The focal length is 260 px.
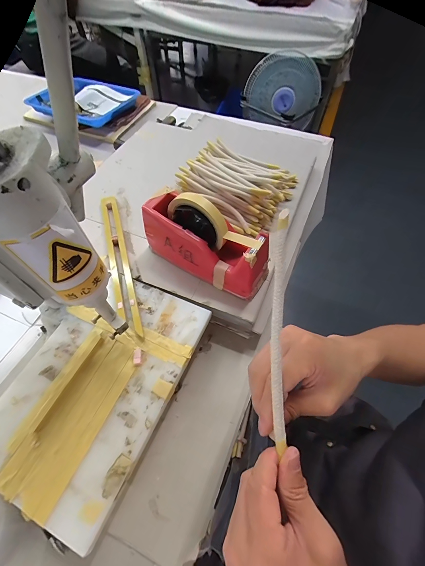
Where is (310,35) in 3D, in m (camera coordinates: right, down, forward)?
(0.564, -1.428, 1.508)

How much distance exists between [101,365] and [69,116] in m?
0.292

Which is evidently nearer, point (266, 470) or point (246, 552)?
point (246, 552)

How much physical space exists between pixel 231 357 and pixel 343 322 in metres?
1.120

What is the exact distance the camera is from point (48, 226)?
17.9cm

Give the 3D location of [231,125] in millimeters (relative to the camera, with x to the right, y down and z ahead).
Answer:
(52, -426, 705)

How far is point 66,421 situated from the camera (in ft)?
1.058

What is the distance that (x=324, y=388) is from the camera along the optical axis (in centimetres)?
23.1

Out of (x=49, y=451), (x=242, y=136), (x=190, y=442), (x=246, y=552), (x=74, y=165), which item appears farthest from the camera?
(x=242, y=136)

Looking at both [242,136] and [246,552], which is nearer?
[246,552]

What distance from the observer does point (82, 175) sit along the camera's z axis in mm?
257

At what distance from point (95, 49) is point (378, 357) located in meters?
2.091

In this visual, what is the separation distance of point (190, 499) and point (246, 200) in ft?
1.482

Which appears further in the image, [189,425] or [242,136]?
[242,136]

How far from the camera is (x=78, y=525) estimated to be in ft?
0.902

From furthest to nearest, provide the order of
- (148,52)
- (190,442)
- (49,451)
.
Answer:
(148,52)
(190,442)
(49,451)

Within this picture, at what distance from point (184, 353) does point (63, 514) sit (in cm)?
21.0

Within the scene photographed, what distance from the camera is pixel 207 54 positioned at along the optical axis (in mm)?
2114

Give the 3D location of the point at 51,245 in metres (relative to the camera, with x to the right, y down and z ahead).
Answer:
(-0.118, -0.027, 0.191)

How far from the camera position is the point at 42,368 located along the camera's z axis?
358 mm

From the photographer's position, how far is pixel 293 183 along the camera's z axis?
21.07 inches

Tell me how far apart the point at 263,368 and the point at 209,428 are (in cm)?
19.2

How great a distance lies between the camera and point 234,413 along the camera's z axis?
0.384m
